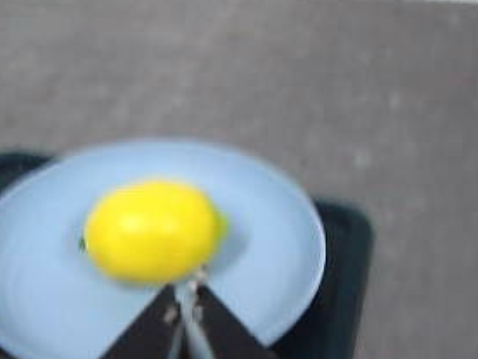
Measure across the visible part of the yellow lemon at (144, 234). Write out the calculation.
Physical size ~ 7.4 cm
Opposite edges: (89, 253), (217, 210)
Size in pixels = sqrt((217 - 89)**2 + (253 - 210)**2) = 135 px
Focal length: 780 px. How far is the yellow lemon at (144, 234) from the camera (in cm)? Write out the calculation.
Distance = focal length * physical size / size in pixels = 780 * 7.4 / 135 = 42.8 cm
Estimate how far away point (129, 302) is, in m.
0.439
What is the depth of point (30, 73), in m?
0.674
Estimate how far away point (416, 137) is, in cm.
57.2
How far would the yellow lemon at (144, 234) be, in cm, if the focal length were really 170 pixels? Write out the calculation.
Distance = focal length * physical size / size in pixels = 170 * 7.4 / 135 = 9.3 cm
